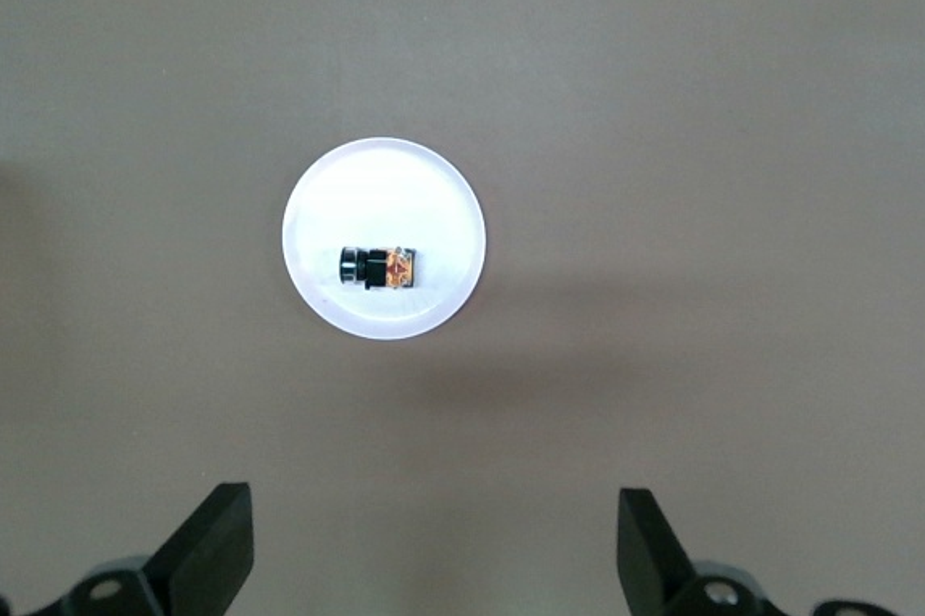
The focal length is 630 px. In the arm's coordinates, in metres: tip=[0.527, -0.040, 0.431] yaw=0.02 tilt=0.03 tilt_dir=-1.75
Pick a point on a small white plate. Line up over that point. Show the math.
Small white plate: at (378, 192)
Spot straight below the gripper: (468, 275)
Offset right in the picture ≈ -0.081 m
Offset up in the picture ≈ 0.078 m
Picture right, in the arm's axes = (cos(yaw), sin(yaw)) = (cos(0.02), sin(0.02)) = (1.000, 0.020)
Picture up, in the arm's axes = (-sin(yaw), cos(yaw)) = (-0.020, 1.000)
Move = offset right · picture right + offset up · picture up = -0.081 · (1.000, 0.020) + 0.078 · (-0.020, 1.000) = (-0.083, 0.076) m
Goal = tip + move = (0.527, -0.040) + (-0.083, 0.076) = (0.444, 0.036) m
Distance to move = √((-0.083)² + 0.076²) = 0.113 m
Lined up to begin with (within 0.02 m)? 0.113 ≥ 0.02, so no
